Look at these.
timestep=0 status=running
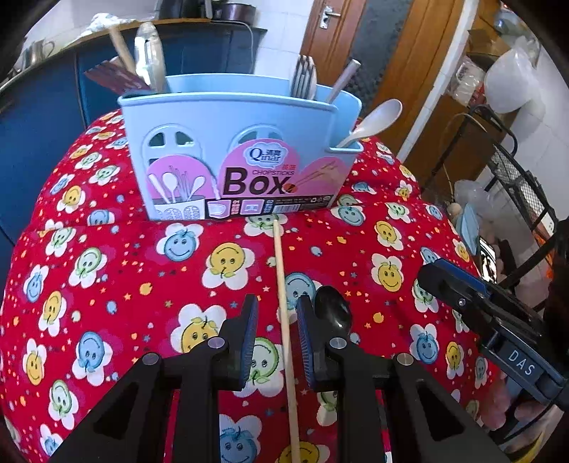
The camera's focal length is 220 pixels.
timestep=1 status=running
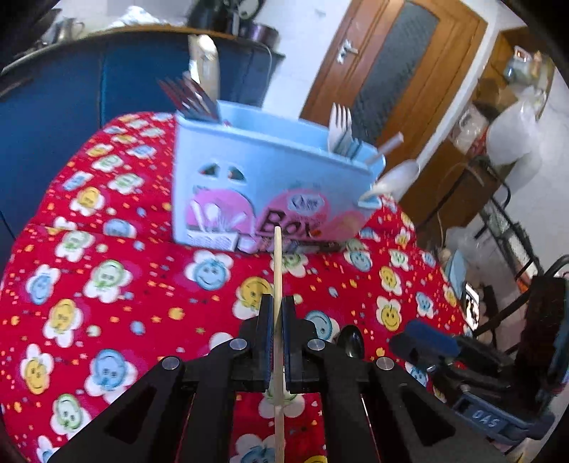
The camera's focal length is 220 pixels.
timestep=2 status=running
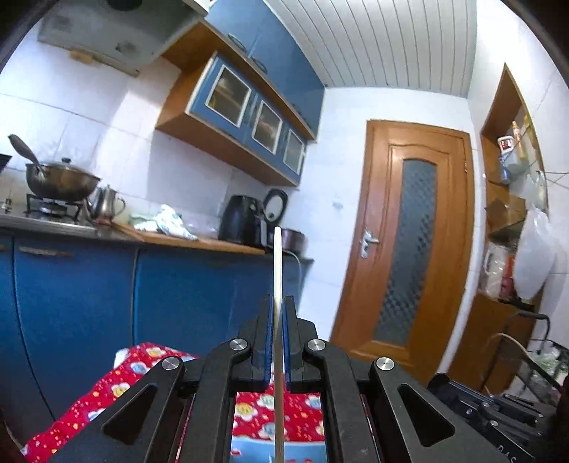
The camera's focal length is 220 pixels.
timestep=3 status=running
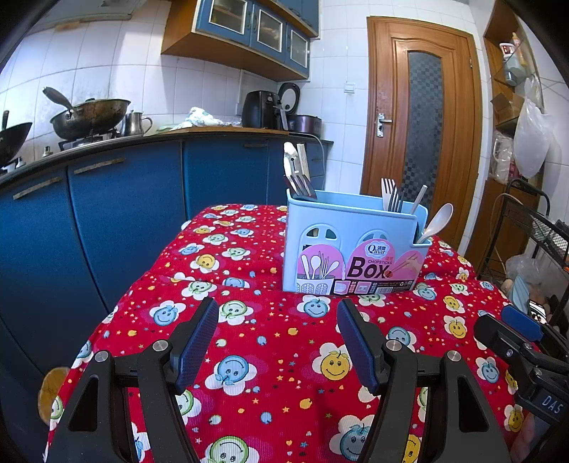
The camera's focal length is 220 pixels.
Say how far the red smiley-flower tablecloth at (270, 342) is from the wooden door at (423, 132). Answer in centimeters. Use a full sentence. The segment joining the red smiley-flower tablecloth at (270, 342) and the wooden door at (423, 132) has a length of 159.5cm.
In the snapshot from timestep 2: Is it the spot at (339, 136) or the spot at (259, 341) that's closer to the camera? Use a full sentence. Between the spot at (339, 136) and the spot at (259, 341), the lens is nearest to the spot at (259, 341).
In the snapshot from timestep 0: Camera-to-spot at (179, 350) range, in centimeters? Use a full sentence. Measured from the camera, the spot at (179, 350) is 11.6cm away.
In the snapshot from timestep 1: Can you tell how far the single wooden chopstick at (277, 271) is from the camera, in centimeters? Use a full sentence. Looking through the camera, the single wooden chopstick at (277, 271) is about 13.1cm away.
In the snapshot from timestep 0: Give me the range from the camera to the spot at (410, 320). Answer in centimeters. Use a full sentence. The distance between the lens and the spot at (410, 320) is 15.4cm.
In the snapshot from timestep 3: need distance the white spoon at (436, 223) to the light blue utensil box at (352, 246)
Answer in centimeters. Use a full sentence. From the white spoon at (436, 223) to the light blue utensil box at (352, 246) it is 14.0cm.
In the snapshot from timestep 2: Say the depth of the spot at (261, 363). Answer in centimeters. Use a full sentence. The z-distance from the camera to the spot at (261, 363) is 6.8cm.
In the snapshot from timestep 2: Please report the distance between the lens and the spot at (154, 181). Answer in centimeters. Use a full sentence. The camera depth at the spot at (154, 181) is 98.2cm.
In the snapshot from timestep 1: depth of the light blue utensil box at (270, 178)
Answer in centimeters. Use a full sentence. The camera depth at the light blue utensil box at (270, 178) is 14.3cm.
